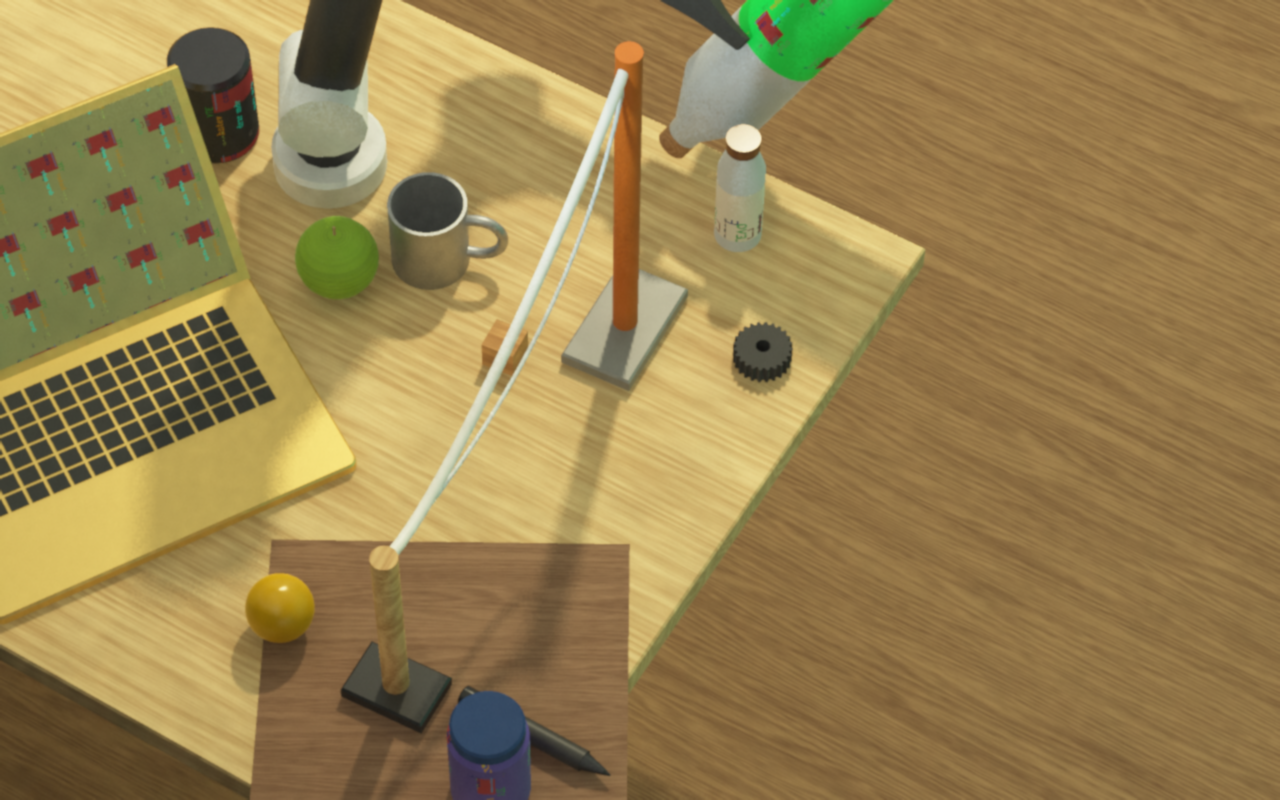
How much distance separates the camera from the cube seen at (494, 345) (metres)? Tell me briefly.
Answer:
Roughly 2.88 metres from the viewpoint.
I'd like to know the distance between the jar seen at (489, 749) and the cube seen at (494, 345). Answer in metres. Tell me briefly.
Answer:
0.44 metres
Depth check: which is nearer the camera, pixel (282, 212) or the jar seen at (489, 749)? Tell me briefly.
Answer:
Pretty sure it's the jar seen at (489, 749).
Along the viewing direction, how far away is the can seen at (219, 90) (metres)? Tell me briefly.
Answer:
That's 2.94 metres.
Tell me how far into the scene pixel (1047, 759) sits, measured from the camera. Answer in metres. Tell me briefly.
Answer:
Roughly 3.38 metres.
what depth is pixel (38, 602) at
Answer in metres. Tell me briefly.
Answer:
Looks like 2.75 metres.
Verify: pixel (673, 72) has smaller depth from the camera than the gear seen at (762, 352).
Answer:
No
